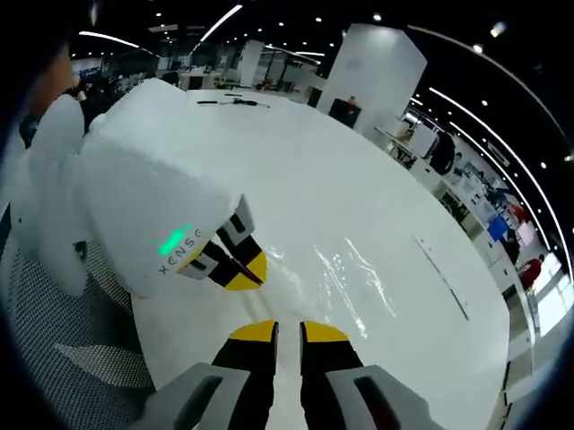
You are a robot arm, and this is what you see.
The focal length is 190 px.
1. dist the spot seen at (350, 277) to pixel (301, 246)? (in centimetres) Reply in plain English.
Roughly 9.1 centimetres.
2. What's the front-to-back distance from pixel (301, 246) to pixel (278, 205), relative to the camera? (in centimetres) Reply in plain English.
Something like 5.2 centimetres.
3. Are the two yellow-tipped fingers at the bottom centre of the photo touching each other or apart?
They are apart, with a gap between them.
4. What's the depth to the spot seen at (350, 277)? (in centimetres) Reply in plain English.
It's about 27.6 centimetres away.
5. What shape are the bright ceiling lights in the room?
Long thin strips
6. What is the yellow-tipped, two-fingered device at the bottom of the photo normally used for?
Gripping and picking up objects
7. How far are pixel (343, 109) and pixel (418, 112) from each other? (in centimetres) Reply in plain English.
My estimate is 392.6 centimetres.
